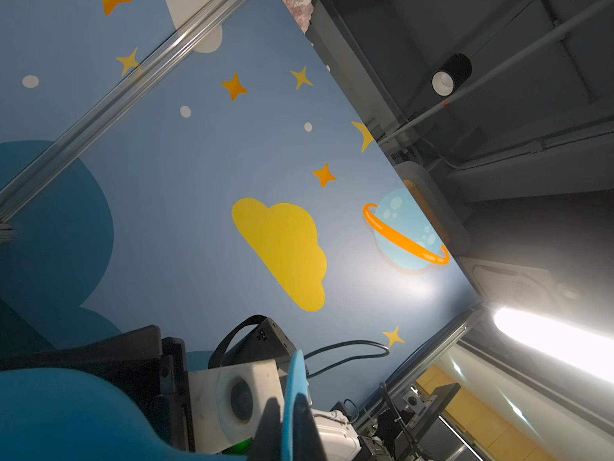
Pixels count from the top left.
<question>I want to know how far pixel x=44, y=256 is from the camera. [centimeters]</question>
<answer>About 58.9 centimeters from the camera.</answer>
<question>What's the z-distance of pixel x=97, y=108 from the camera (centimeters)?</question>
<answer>Looks like 58.0 centimeters.</answer>
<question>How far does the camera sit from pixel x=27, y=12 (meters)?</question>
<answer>That's 0.366 meters.</answer>
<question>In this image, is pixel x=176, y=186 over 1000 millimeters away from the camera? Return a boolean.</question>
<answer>false</answer>
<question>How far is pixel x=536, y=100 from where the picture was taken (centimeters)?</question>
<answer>Around 231.0 centimeters.</answer>
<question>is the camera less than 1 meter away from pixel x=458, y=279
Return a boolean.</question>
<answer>true</answer>
